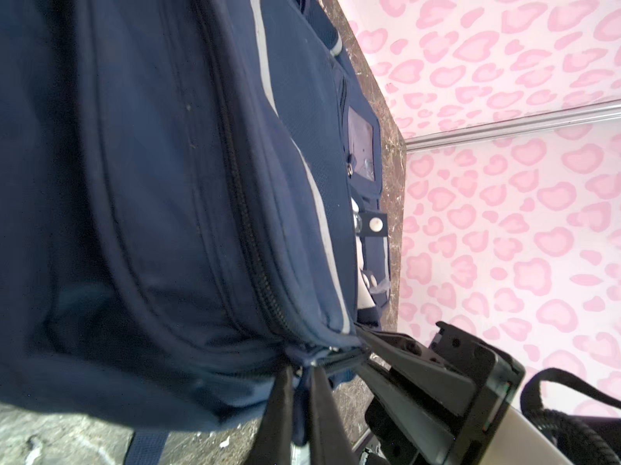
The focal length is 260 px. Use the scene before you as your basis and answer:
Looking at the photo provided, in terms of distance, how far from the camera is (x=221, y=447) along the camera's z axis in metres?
0.23

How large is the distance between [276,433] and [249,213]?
0.06 m

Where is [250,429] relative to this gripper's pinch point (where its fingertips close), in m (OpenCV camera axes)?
(-0.057, 0.140, 0.172)

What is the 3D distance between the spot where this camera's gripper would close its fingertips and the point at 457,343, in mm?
151

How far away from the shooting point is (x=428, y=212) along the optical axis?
0.85 meters

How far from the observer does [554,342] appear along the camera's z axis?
663 mm

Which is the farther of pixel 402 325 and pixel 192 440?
pixel 402 325

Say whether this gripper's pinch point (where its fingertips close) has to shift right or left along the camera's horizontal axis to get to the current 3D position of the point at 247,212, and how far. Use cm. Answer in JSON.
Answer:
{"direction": "left", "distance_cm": 1.8}

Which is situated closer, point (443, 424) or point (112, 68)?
point (112, 68)

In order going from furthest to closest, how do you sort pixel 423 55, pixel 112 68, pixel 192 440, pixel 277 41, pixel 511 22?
pixel 423 55, pixel 511 22, pixel 192 440, pixel 277 41, pixel 112 68

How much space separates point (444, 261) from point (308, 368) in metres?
0.82

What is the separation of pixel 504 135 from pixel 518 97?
0.13 m

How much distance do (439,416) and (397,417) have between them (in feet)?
0.08

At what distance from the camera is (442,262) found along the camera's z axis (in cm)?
80.7

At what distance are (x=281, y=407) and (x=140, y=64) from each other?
0.369 feet

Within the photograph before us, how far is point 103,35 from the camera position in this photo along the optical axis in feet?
0.26

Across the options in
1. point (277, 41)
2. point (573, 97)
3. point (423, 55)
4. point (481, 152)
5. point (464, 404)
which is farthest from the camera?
point (481, 152)

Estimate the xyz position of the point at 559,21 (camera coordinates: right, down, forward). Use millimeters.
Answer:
(438, -349, 483)

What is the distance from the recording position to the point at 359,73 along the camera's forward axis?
0.51 m

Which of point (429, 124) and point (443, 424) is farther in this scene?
point (429, 124)

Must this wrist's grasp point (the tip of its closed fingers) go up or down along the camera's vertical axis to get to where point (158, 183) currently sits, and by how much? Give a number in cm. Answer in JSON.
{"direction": "up", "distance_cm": 6.7}

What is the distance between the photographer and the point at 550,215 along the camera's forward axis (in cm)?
70.3

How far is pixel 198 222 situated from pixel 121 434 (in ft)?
0.55

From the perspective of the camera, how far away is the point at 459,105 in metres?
0.71

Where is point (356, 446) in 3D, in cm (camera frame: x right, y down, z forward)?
(8.8, 38.9, 51.1)

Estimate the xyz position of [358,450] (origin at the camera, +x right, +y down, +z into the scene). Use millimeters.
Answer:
(91, 394, 508)

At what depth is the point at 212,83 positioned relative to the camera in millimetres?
97
